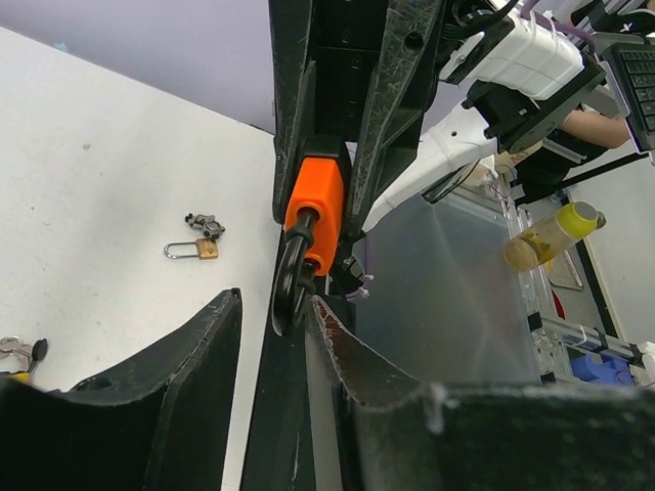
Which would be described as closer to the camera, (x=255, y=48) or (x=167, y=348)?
(x=167, y=348)

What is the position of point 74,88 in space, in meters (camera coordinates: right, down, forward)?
(-0.405, -0.252, 0.671)

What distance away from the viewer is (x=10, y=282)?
483 millimetres

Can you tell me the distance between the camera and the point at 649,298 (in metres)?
2.286

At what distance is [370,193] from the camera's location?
19.1 cm

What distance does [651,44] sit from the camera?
67.7 centimetres

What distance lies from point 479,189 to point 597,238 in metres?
2.000

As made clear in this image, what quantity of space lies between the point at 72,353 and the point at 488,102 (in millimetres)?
561

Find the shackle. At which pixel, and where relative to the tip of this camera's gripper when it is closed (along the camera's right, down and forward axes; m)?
(293, 289), offset (0.008, -0.004, -0.004)

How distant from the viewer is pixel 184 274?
59.3 cm

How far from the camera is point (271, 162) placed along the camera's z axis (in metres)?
0.785

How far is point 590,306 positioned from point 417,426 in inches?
111.99

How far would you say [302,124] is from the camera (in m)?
0.191

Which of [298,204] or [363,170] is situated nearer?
[298,204]

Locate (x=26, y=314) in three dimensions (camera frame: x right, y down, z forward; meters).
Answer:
(-0.346, 0.079, 0.474)

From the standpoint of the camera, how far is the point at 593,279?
2.589 meters

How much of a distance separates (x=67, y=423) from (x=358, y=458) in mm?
31

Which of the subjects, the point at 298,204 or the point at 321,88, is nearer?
the point at 298,204
